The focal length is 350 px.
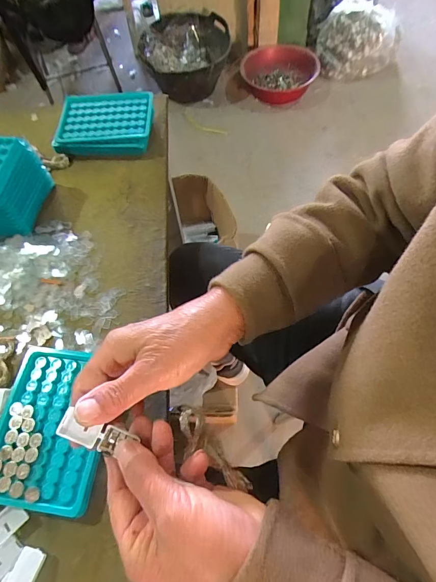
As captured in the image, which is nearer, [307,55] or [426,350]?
[426,350]

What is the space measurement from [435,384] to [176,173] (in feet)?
4.706

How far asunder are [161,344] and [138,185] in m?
0.286

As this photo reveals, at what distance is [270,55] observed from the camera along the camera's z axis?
167.8 centimetres

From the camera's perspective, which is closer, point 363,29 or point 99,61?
point 363,29

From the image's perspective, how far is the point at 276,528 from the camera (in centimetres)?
20.9

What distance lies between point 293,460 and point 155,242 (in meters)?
0.285

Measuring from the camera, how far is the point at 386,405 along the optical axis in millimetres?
219

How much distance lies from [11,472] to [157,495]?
0.156 meters

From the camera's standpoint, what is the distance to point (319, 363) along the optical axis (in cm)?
36.9

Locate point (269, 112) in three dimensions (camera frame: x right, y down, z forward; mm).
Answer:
(236, -820, 1601)

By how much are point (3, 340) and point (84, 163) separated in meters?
0.261

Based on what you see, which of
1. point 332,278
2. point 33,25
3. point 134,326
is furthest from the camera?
point 33,25

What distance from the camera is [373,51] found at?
1.535 m

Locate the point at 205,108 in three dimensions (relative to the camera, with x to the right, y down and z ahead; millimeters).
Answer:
(-62, -868, 1651)

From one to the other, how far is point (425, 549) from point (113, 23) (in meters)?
2.707

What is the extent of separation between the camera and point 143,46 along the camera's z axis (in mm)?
1408

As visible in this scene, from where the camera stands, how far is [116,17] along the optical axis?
2.045 metres

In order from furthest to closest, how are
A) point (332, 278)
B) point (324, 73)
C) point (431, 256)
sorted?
point (324, 73), point (332, 278), point (431, 256)

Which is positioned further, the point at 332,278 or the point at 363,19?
the point at 363,19

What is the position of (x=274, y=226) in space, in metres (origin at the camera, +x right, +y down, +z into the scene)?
(0.049, -0.057, 0.305)

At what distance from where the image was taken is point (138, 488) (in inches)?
8.53

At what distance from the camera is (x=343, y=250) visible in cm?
29.2
